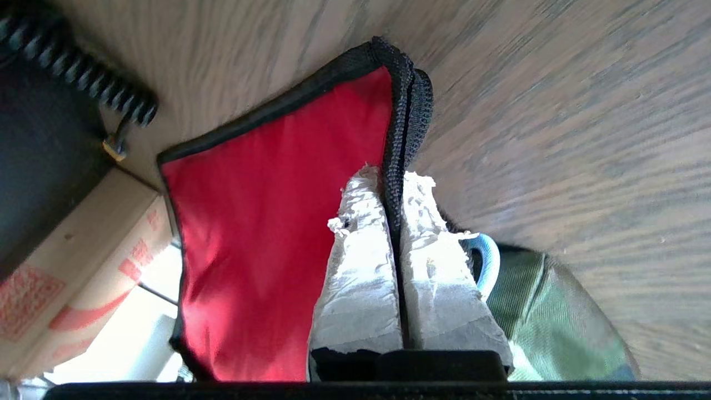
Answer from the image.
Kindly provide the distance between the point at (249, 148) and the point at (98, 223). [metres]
0.290 metres.
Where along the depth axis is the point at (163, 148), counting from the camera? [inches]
12.6 inches.
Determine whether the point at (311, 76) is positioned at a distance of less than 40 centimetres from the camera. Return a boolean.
True
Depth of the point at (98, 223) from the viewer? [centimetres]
41.1 centimetres.
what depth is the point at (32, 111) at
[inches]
9.3 inches.
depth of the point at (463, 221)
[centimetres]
21.6 centimetres.
